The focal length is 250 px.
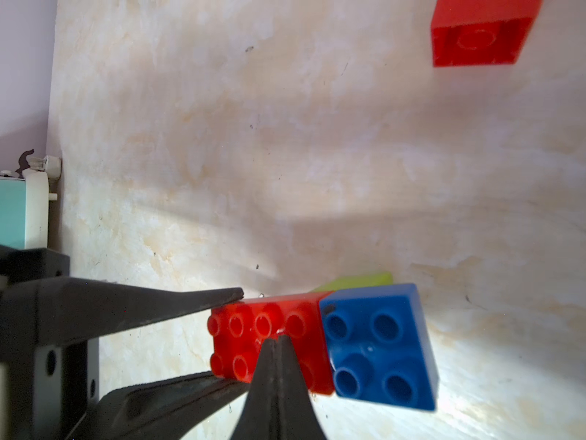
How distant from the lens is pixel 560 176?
10.5 centimetres

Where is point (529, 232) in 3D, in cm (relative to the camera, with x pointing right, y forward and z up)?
(9.9, 11.0, -0.5)

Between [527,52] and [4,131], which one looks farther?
[4,131]

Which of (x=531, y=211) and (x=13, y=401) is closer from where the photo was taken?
(x=13, y=401)

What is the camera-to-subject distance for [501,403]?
11.6 cm

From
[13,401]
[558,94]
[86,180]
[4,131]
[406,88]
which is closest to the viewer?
[13,401]

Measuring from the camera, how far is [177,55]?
0.235 m

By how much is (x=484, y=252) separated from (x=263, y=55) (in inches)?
7.07

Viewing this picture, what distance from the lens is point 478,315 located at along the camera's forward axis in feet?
0.391

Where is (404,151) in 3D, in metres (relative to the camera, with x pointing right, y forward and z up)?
(0.059, 0.133, 0.034)

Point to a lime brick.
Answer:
(358,281)

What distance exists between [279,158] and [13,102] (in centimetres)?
64.5

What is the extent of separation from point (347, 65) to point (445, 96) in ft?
0.190

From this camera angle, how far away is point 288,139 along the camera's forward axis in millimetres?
170

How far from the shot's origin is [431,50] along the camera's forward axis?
11.7 centimetres

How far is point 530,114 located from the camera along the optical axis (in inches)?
4.31

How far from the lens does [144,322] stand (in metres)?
0.099

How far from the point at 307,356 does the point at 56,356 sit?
94 mm
